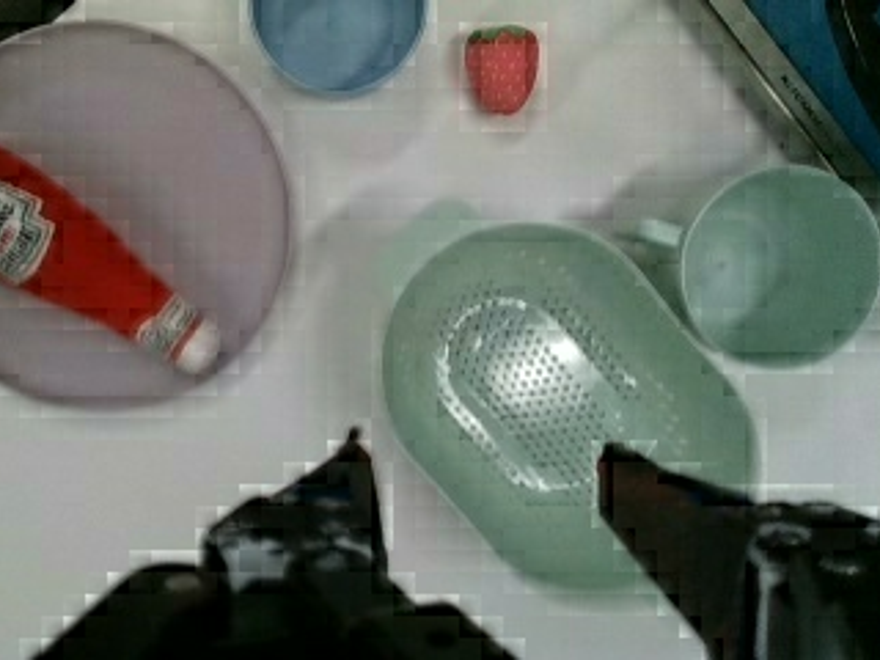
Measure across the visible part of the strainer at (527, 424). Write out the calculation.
Actual size ≈ 17.3 cm
Opposite edges: (448, 495), (665, 304)
Apparent size = √((665 - 448)² + (495 - 304)²) = 289 px
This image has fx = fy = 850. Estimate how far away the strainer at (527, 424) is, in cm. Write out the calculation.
Depth = focal length × actual size / apparent size = 850 × 17.3 / 289 = 50.9 cm
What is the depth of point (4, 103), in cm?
52.4
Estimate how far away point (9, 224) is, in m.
0.500
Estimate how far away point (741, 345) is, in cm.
53.0
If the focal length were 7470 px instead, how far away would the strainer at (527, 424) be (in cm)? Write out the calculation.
Depth = focal length × actual size / apparent size = 7470 × 17.3 / 289 = 447.2 cm
